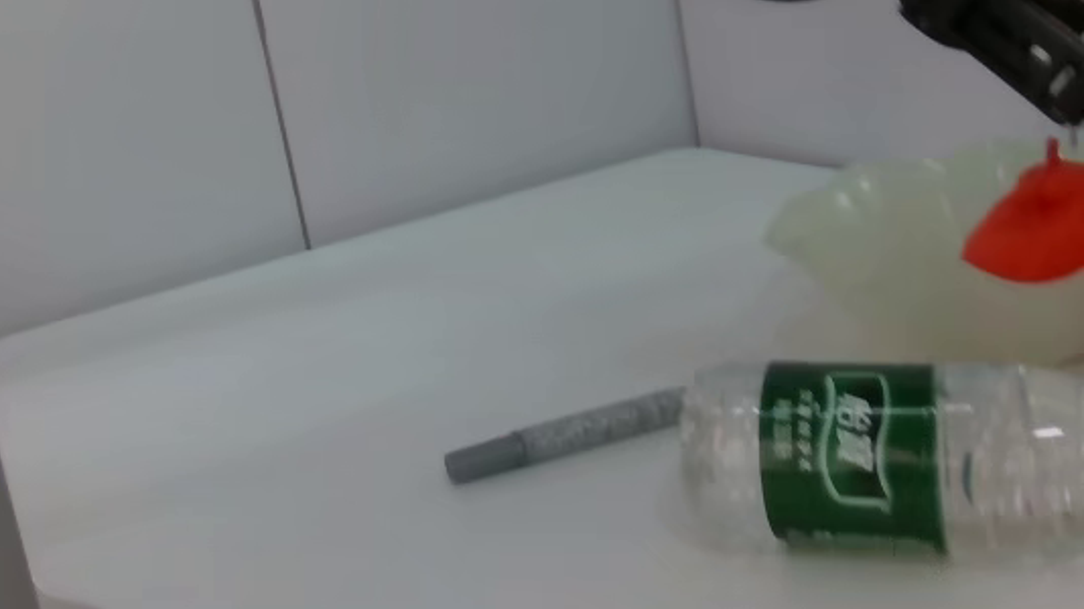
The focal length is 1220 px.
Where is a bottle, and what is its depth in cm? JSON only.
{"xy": [955, 461], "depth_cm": 37.9}
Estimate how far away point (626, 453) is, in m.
0.51
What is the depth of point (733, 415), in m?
0.41
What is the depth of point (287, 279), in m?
0.87
